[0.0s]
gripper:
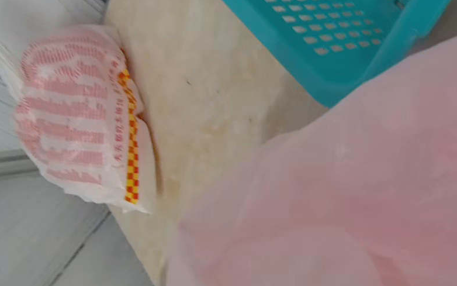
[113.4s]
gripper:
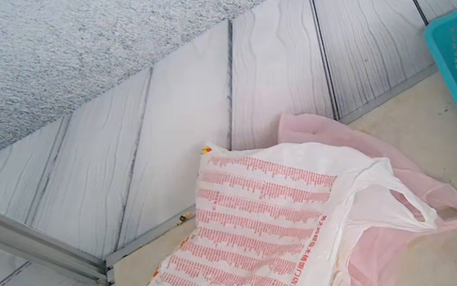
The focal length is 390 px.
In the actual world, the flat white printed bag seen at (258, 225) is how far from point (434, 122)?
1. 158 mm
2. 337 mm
2
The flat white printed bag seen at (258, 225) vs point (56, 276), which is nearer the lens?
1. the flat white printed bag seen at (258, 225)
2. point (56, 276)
1
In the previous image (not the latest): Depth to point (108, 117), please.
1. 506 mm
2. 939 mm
1
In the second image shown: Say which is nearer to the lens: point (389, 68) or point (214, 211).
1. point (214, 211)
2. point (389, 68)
1
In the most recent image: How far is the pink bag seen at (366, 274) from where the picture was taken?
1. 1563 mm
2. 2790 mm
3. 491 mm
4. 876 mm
3
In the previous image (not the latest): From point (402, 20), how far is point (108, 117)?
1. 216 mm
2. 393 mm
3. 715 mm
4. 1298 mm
2
